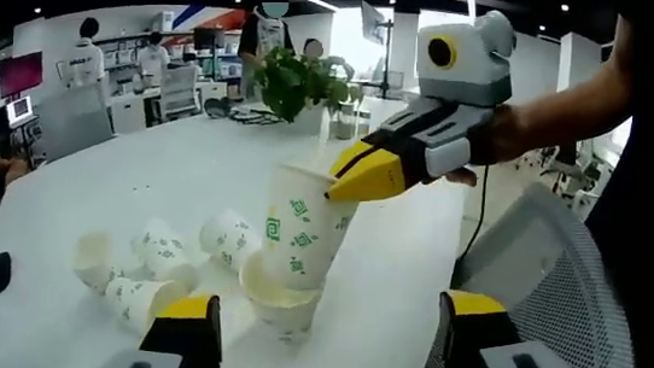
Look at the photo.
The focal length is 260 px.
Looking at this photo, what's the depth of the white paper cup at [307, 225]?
approximately 168mm

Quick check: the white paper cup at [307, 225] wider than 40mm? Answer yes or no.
yes

